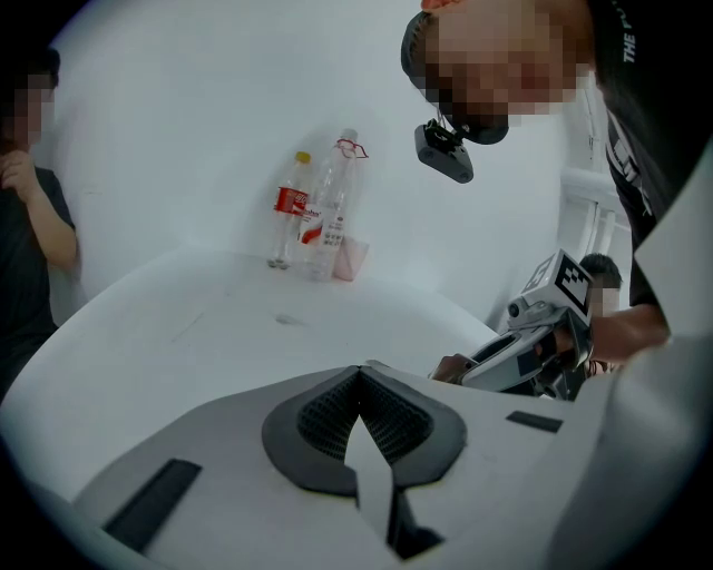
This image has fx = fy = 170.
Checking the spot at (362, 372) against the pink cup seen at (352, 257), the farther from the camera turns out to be the pink cup seen at (352, 257).
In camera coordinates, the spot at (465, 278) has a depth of sixty-six centimetres.
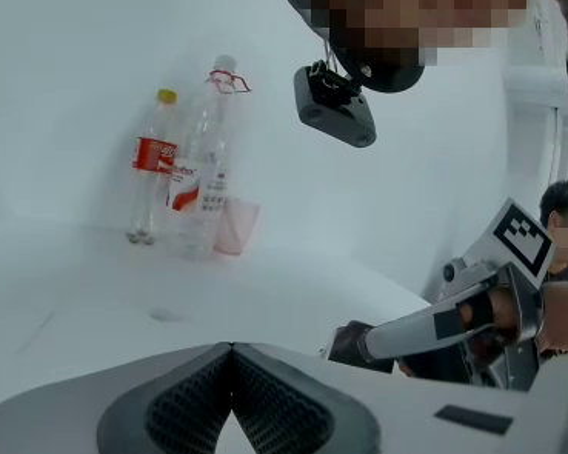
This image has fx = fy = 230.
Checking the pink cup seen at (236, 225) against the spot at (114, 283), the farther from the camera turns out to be the pink cup seen at (236, 225).
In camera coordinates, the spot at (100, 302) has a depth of twenty-two centimetres.
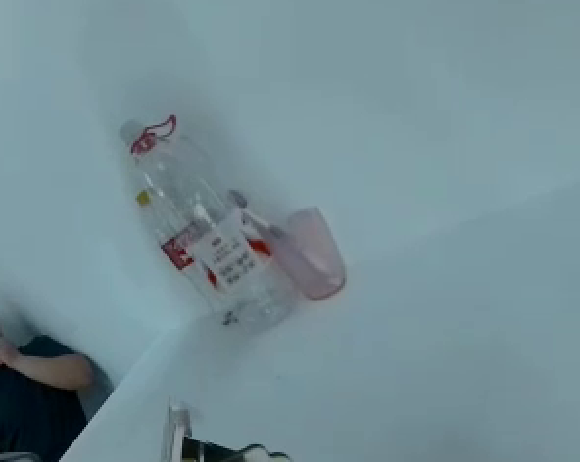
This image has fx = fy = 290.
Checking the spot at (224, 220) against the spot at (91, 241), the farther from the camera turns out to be the spot at (91, 241).
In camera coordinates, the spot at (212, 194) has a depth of thirty-seven centimetres.
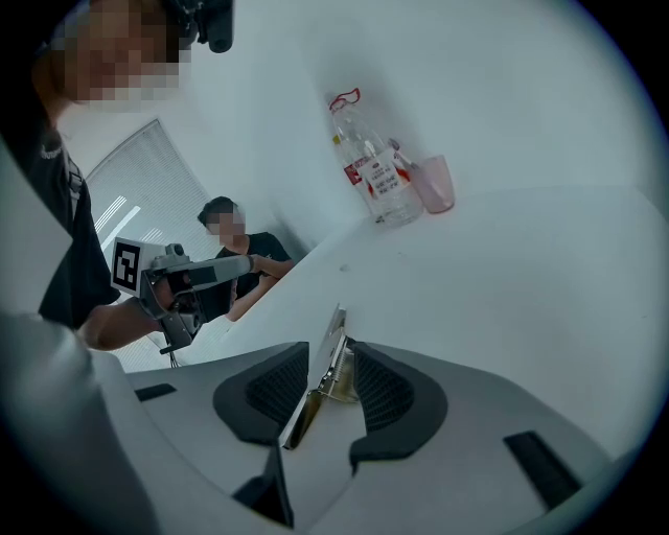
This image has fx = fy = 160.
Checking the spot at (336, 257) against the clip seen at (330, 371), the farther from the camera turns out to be the spot at (336, 257).
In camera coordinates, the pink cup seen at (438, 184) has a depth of twenty-four centimetres.
